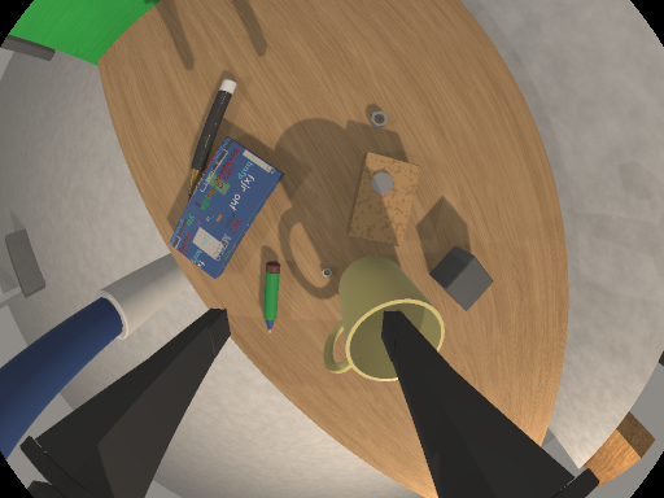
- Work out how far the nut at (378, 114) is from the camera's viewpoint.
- 0.223 m
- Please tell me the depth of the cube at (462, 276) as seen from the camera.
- 0.225 m
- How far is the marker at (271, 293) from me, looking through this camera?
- 0.258 m
